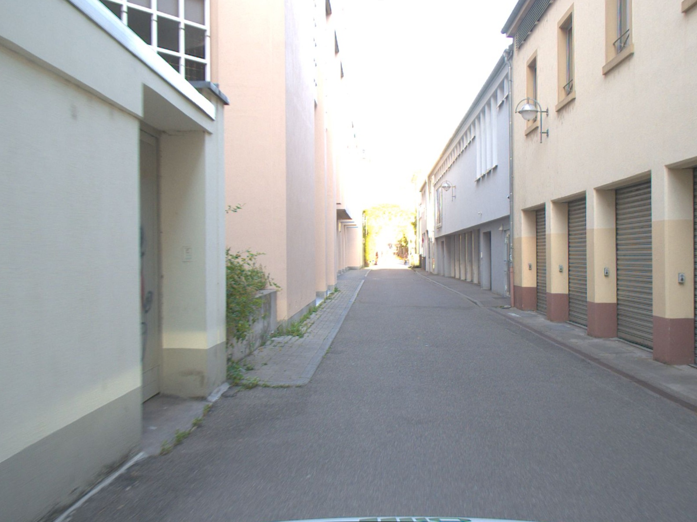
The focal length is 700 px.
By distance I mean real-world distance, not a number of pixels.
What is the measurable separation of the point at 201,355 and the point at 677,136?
24.0ft

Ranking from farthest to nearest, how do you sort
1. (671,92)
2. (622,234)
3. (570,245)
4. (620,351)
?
(570,245), (622,234), (620,351), (671,92)

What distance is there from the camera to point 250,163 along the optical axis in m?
13.2

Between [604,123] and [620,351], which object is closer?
[620,351]

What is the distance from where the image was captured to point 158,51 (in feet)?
18.4

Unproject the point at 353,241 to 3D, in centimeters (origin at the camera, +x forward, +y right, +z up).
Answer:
(6552, 44, 171)

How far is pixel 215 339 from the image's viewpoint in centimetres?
761

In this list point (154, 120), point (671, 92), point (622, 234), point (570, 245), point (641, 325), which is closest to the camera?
point (154, 120)

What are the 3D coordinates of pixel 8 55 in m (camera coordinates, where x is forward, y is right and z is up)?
(3.45, -1.64, 0.95)

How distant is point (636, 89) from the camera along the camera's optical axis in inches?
455

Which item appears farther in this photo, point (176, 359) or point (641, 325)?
point (641, 325)

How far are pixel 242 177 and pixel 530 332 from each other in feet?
21.6

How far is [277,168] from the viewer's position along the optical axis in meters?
13.1

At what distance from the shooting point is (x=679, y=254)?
10.4 m

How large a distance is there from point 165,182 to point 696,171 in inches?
303

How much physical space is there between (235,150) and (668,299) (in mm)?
7862

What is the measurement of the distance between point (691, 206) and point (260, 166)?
7.39 meters

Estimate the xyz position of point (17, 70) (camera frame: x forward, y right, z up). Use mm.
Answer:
(3514, -1622, 892)

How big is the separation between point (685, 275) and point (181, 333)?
734 centimetres

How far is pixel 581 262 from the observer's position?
16.1 meters

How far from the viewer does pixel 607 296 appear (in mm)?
13737

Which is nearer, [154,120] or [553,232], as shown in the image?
[154,120]

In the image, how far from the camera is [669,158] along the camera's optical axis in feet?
33.7
